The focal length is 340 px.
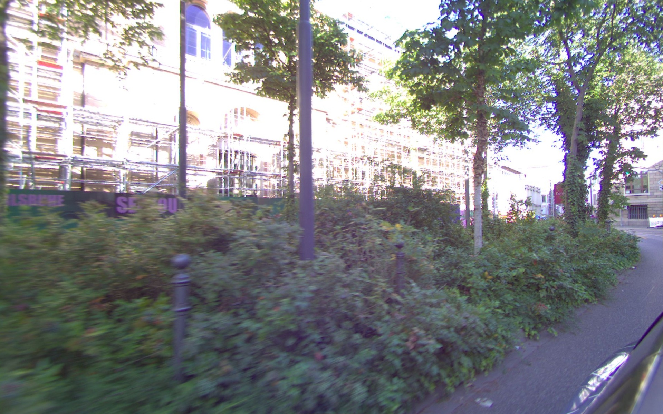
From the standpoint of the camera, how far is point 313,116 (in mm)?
3994

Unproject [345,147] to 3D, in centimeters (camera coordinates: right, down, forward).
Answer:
(166, -474, 3034)

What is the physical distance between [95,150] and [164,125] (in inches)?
142

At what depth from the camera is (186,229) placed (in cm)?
358

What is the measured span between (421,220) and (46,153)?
15.2 meters

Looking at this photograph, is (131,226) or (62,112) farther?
(62,112)

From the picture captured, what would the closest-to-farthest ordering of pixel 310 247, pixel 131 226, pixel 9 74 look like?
pixel 9 74 < pixel 131 226 < pixel 310 247

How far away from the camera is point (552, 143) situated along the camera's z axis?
11.4 metres

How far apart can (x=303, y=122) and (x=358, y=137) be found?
83.4 feet

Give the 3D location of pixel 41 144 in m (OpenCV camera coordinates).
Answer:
(-13.81, -2.73, 16.56)

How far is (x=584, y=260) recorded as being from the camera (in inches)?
241

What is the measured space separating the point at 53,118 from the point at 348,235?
18.1m

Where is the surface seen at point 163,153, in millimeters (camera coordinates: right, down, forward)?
(-8881, -2588, 18570)

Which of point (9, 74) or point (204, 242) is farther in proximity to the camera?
point (204, 242)

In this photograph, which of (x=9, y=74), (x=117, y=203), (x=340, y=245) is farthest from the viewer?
(x=117, y=203)

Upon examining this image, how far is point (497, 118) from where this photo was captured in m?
16.5

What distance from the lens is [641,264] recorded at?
9408 mm

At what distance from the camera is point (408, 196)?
710 centimetres

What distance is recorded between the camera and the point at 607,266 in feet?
23.0

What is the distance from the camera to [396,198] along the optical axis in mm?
6809

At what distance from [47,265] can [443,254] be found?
17.6 feet

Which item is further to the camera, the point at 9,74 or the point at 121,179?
the point at 121,179

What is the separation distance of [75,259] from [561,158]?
15.3m
